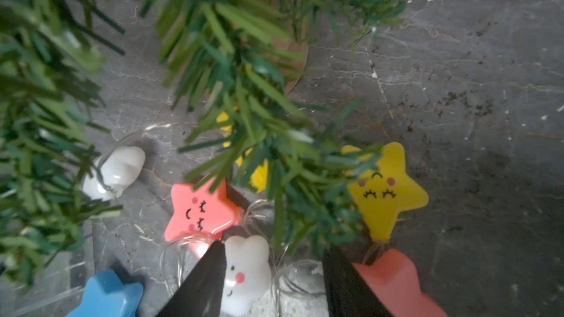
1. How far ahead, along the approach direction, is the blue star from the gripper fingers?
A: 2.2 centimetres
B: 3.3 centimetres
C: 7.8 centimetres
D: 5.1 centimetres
A
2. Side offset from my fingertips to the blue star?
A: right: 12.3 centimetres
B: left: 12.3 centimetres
B
